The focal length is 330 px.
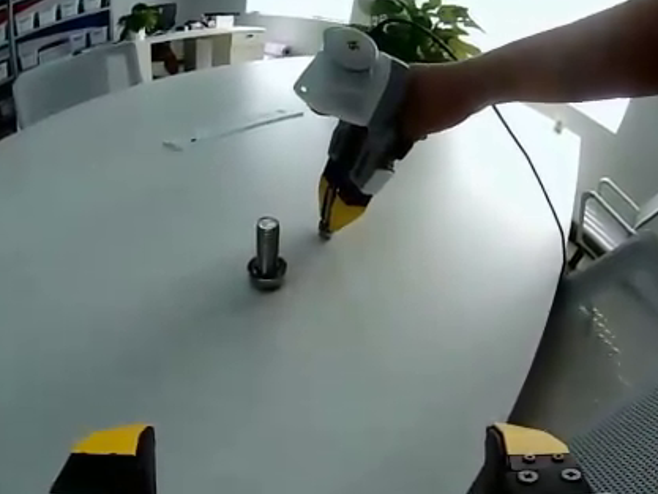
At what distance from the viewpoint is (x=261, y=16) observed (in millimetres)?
3444

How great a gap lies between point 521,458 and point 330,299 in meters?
0.24

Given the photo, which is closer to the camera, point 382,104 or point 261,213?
point 382,104

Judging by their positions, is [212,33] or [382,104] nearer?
[382,104]

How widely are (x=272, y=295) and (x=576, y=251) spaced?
158.0cm

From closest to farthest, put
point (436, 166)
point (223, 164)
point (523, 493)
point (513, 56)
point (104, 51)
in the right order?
point (523, 493), point (513, 56), point (223, 164), point (436, 166), point (104, 51)

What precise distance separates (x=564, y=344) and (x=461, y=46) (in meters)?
0.87

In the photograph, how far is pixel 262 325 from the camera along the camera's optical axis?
270 mm

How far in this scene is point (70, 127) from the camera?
0.59 meters

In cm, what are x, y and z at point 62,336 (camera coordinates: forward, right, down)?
(22.0, -23.9, 7.3)

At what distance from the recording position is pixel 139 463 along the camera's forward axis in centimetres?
6.7

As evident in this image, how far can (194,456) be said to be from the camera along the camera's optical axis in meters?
0.18

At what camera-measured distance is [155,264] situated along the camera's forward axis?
0.30 metres

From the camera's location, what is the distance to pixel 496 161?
2.243 feet

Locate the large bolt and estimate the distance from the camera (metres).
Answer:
(269, 253), 0.278 metres

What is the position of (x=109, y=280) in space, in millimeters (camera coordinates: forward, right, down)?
(279, -217, 27)

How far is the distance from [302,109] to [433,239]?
467mm

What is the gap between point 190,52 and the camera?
116.27 inches
